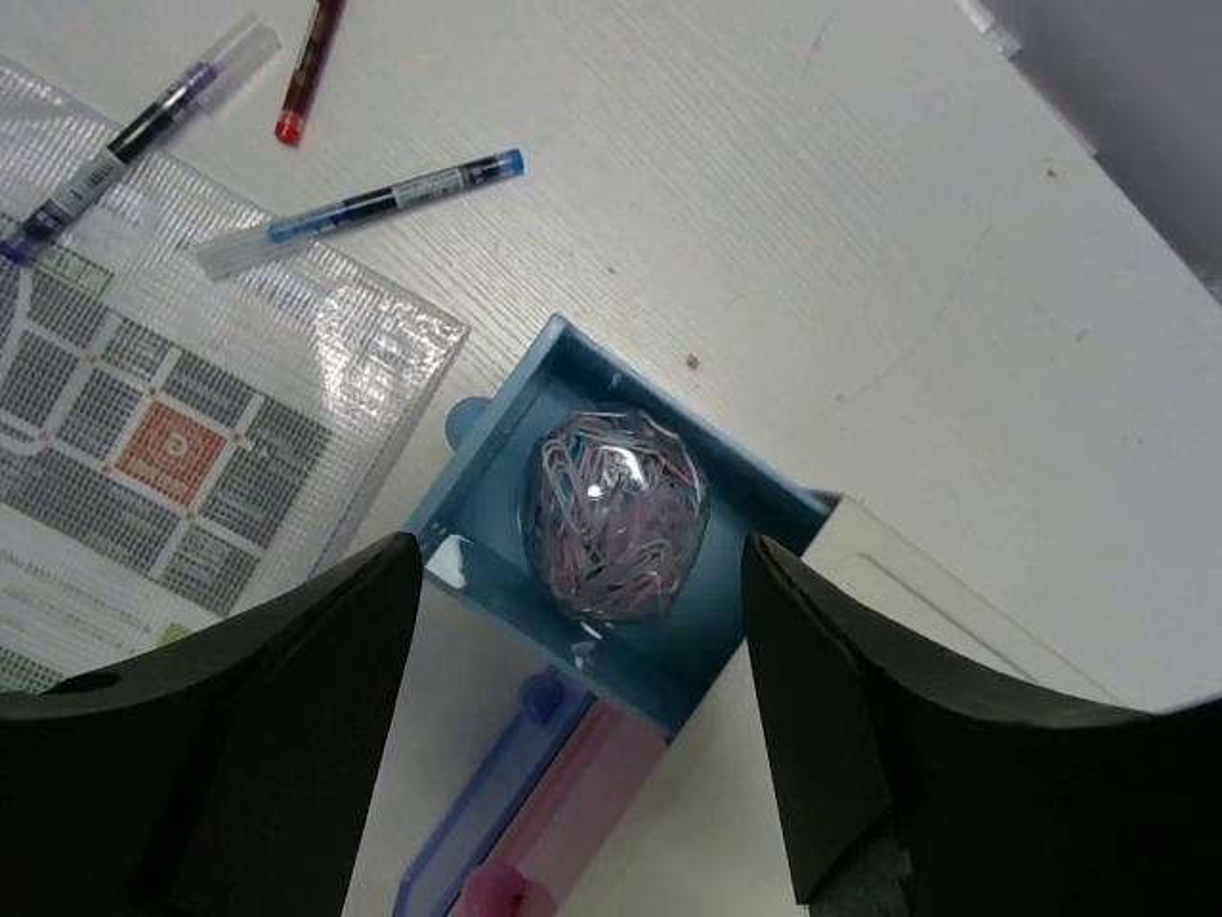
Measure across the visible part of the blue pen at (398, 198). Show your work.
Real span ≈ 14.3 cm
Endpoints: (201, 264), (522, 157)
Span in pixels = √((522 - 201)² + (264 - 157)²) = 338 px
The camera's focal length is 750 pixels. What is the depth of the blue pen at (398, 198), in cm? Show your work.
Distance = focal length · real span / span in pixels = 750 · 14.3 / 338 = 31.7 cm
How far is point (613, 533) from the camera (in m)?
0.197
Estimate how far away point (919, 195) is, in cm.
35.8
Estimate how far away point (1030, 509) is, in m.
0.371
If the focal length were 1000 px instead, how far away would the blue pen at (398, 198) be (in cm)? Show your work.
Distance = focal length · real span / span in pixels = 1000 · 14.3 / 338 = 42.3 cm
